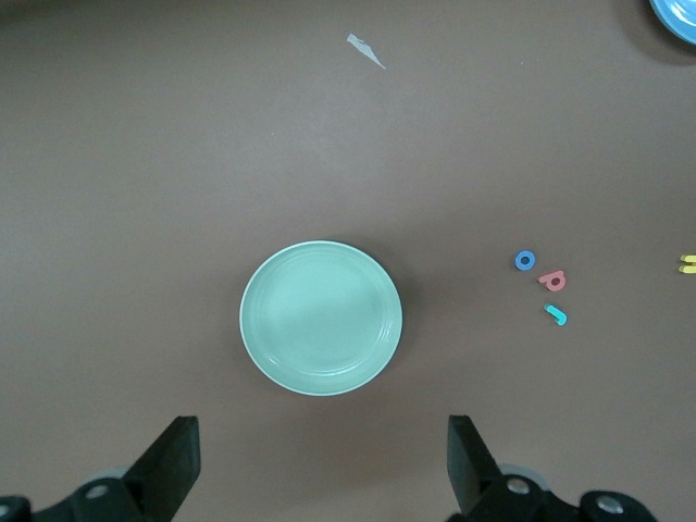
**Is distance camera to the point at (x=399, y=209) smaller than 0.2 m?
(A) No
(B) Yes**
A

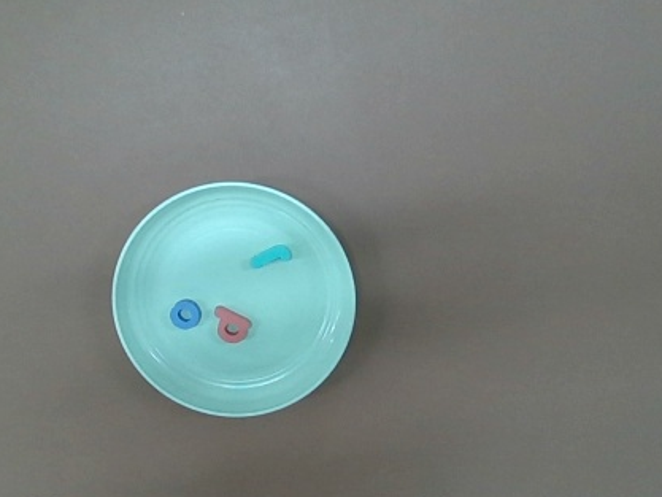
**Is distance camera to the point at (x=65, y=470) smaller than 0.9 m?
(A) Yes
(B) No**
A

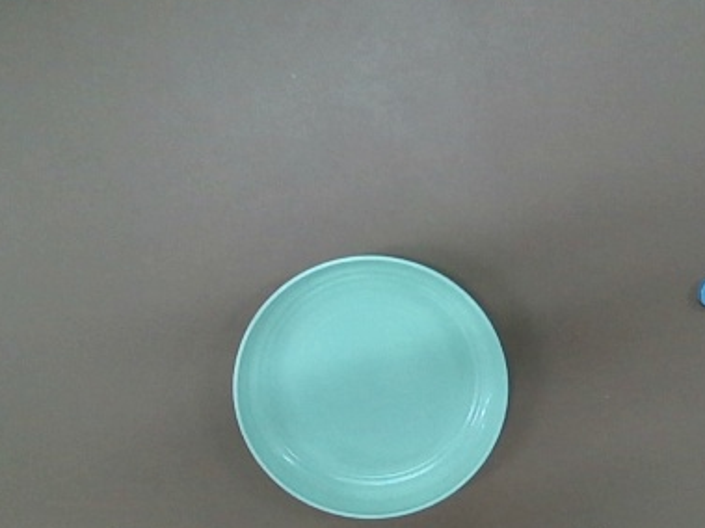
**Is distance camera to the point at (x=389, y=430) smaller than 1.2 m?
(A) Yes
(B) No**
A

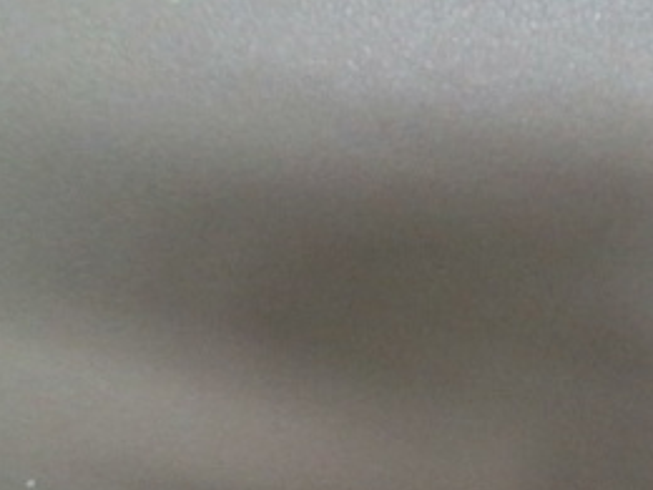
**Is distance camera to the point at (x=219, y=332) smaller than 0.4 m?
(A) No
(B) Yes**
B

